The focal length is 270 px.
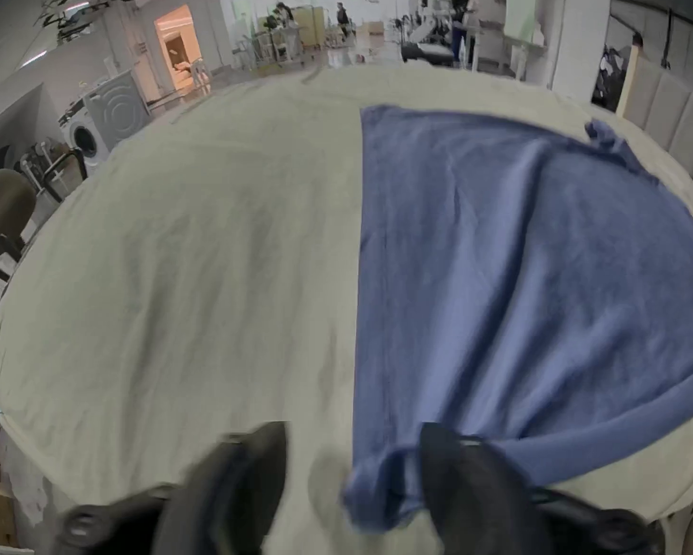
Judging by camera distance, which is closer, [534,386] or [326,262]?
[534,386]

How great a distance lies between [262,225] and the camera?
0.233m

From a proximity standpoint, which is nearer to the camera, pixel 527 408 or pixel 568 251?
pixel 527 408

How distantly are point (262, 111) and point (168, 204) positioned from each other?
31.0 cm

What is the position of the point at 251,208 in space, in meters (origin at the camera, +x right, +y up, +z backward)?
(-0.093, 0.069, -0.252)

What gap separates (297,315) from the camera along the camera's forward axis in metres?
0.174

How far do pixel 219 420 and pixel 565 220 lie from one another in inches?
13.58

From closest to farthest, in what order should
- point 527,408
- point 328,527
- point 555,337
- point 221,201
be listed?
point 328,527 → point 527,408 → point 555,337 → point 221,201

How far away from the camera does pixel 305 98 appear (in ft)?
1.613

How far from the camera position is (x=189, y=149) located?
1.323ft

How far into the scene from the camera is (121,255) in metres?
0.242

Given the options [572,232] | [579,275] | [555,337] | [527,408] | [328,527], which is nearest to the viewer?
[328,527]

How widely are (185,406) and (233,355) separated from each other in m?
0.047

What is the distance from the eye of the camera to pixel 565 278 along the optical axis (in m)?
0.172

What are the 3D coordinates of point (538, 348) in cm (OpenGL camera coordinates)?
(12.3, -4.2, -14.1)

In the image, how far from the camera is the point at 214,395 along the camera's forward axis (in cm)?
14.3

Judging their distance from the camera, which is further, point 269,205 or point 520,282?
point 269,205

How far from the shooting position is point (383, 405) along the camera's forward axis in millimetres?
134

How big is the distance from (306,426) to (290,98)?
0.622m

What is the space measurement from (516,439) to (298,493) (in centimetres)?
13.0

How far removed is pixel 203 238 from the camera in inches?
9.17

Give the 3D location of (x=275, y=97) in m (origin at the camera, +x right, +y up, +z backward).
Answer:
(-0.165, 0.422, -0.538)

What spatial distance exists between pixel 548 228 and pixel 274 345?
0.257 metres
